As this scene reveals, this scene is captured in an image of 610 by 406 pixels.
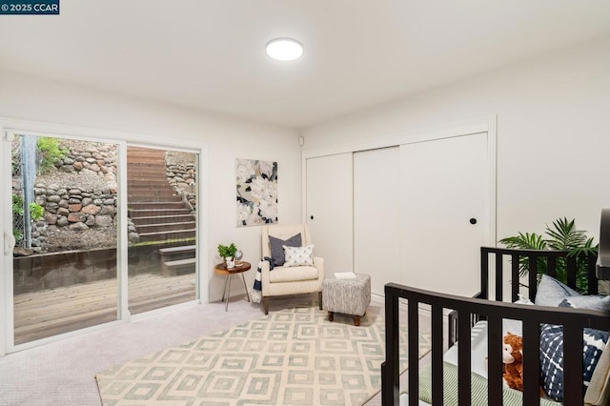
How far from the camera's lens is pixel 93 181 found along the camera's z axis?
294 cm

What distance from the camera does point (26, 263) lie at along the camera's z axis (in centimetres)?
263

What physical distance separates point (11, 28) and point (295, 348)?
3025 millimetres

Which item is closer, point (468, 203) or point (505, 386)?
point (505, 386)

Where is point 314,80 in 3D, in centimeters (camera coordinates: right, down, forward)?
(9, -115, 274)

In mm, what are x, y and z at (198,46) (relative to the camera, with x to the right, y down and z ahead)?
(-767, -1132, 2107)

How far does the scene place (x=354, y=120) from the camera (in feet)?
12.6

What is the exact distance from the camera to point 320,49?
7.08 ft

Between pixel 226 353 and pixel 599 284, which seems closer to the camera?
pixel 599 284

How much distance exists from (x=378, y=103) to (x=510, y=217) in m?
1.84

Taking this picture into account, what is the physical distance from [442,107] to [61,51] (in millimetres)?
3308

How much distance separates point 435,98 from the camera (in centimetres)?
303

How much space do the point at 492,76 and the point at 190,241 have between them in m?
3.64

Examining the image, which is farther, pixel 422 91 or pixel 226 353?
pixel 422 91

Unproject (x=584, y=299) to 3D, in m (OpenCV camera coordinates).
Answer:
(1.32, 0.46, 1.37)

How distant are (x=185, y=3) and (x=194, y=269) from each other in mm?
2899

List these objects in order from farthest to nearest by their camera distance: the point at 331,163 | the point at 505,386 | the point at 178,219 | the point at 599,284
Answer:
the point at 331,163 → the point at 178,219 → the point at 599,284 → the point at 505,386

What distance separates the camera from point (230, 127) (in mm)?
3852

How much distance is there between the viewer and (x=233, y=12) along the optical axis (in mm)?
1735

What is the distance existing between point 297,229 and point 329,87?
1.91 m

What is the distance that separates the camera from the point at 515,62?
97.1 inches

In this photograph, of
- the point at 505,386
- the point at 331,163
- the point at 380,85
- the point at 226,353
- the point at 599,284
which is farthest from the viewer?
the point at 331,163

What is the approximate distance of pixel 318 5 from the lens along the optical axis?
5.50ft
